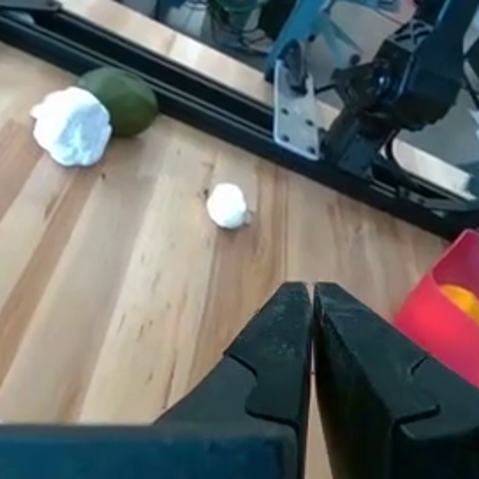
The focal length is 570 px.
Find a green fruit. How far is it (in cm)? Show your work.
Location: (120, 90)
Opposite edges: (100, 69), (145, 127)
Apparent size = sqrt((145 - 100)^2 + (127 - 69)^2) = 73 px
Real size: about 5.9 cm
Distance from the camera = focal length * real size / apparent size = 570 * 5.9 / 73 = 46.1 cm
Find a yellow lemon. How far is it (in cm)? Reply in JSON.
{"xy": [460, 294], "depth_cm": 46.1}
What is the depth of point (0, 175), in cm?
39.9
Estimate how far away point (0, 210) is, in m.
0.378
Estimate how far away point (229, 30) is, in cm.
258.2
